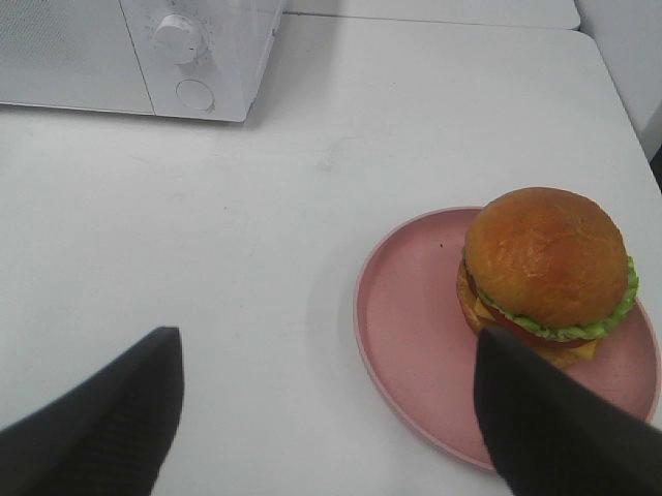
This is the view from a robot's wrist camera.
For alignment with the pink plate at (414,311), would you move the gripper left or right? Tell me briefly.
Right!
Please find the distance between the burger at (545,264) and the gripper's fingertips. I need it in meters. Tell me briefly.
My estimate: 0.22 m.
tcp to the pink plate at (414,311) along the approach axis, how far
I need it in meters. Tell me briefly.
Close to 0.24 m.
